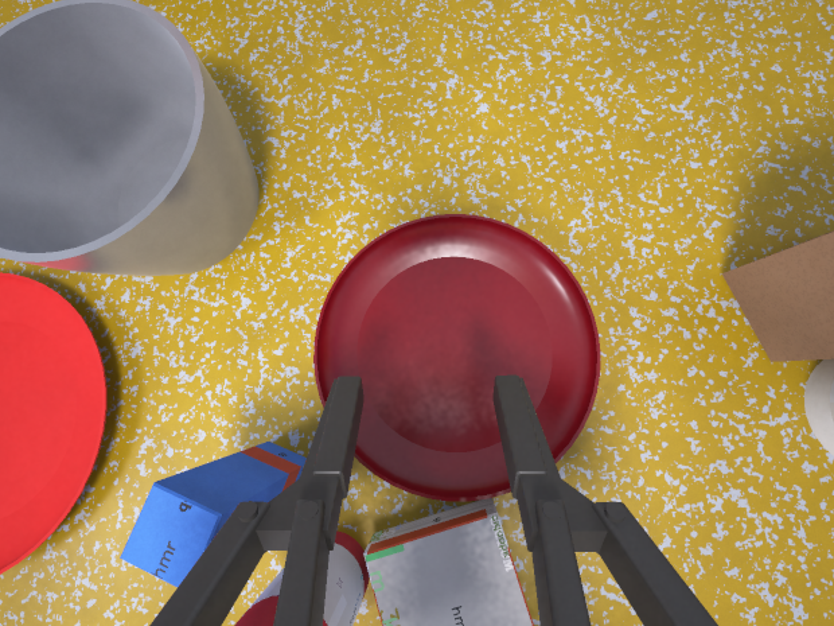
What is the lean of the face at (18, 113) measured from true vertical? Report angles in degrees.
About 8°.
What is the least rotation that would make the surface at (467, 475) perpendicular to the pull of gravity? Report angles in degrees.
About 29°.
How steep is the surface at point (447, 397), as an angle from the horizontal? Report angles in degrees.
About 0°.
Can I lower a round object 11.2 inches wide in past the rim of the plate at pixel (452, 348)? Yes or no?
No.
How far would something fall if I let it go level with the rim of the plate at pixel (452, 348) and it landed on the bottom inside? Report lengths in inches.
About 0.6 inches.
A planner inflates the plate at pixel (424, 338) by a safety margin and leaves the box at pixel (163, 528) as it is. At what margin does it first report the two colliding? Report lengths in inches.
About 1.0 inches.
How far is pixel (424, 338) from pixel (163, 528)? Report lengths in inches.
About 5.7 inches.
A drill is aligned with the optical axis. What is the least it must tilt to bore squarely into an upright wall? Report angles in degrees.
About 80°.
